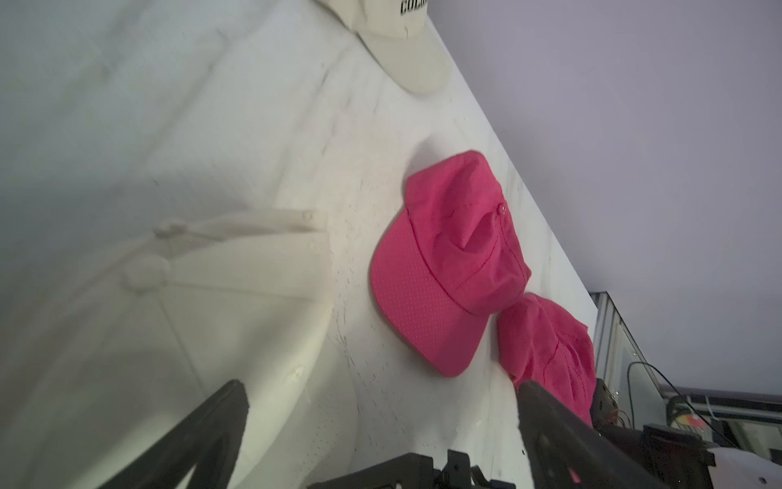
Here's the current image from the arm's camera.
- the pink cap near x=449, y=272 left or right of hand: right
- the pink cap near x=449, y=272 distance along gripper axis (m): 0.193
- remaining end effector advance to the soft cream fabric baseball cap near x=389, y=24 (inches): 15.9
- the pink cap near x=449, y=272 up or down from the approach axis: down
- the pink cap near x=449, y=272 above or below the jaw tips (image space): above
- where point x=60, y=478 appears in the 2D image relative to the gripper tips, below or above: below
